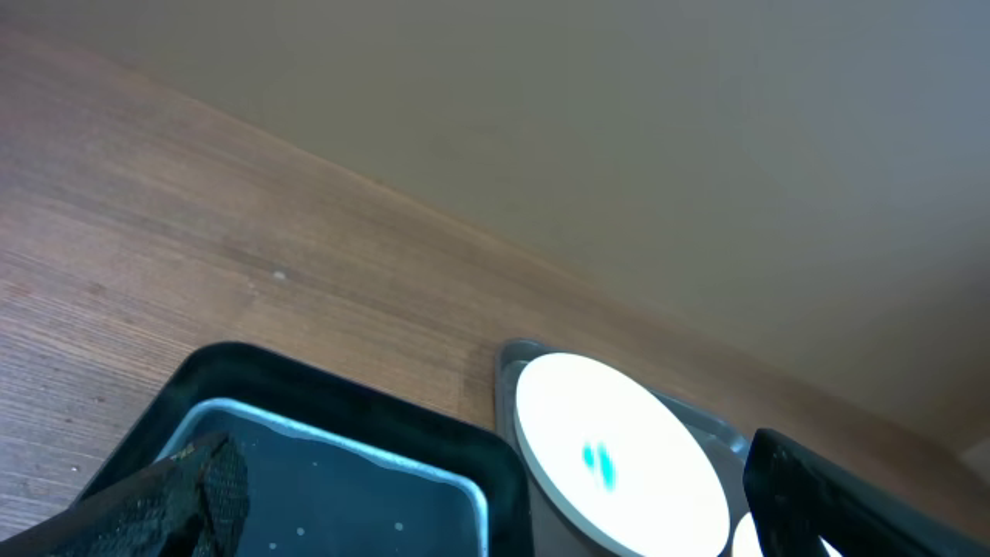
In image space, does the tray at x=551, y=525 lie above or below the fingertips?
The tray at x=551, y=525 appears below the fingertips in the image.
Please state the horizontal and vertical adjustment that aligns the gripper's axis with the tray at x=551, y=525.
The gripper should go 35 millimeters to the right and 203 millimeters down.
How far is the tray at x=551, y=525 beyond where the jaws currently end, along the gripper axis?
Around 142 millimeters forward.
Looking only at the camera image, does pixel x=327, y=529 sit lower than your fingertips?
Yes.
